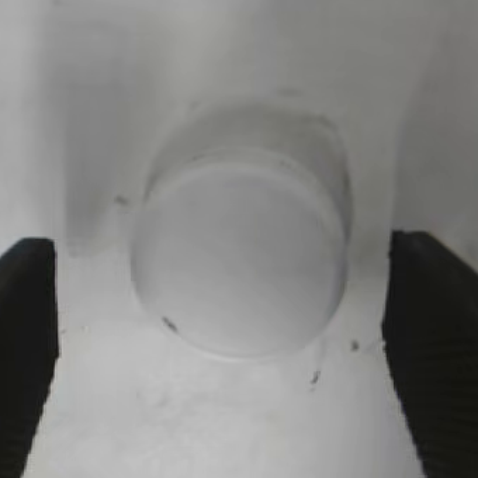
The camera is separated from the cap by twelve centimetres.
